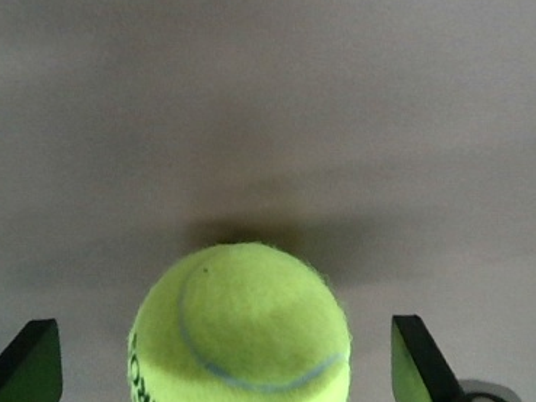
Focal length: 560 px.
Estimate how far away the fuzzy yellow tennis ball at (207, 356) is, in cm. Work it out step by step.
Real size ~ 6.3 cm
Endpoints: (130, 356), (349, 356)
Apparent size = 349 - 130 = 219 px
Depth = focal length * real size / apparent size = 560 * 6.3 / 219 = 16.1 cm
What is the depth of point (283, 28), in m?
0.17
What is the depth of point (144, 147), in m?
0.18
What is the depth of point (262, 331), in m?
0.15
